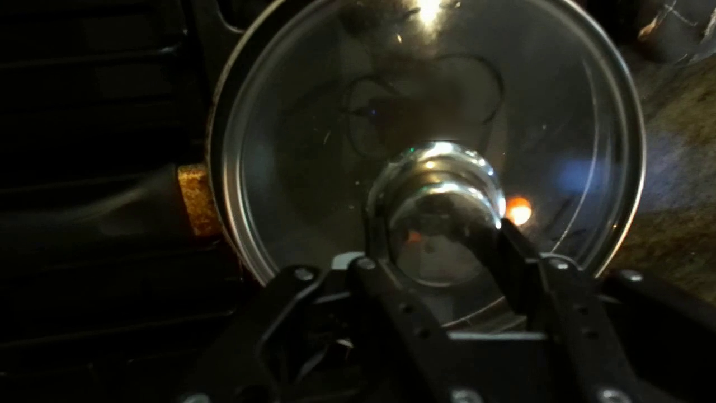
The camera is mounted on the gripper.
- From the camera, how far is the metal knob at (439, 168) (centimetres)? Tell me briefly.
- Estimated at 16.7 centimetres.
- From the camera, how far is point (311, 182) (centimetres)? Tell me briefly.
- Estimated at 19.5 centimetres.
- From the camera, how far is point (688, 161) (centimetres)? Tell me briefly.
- Estimated at 35.5 centimetres.
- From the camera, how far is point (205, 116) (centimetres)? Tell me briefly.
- Estimated at 25.4 centimetres.
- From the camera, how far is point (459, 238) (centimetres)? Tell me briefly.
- Estimated at 16.1 centimetres.
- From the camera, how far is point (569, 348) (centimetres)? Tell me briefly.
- Estimated at 8.4 centimetres.
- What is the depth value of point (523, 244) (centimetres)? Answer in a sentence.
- The depth is 14.2 centimetres.
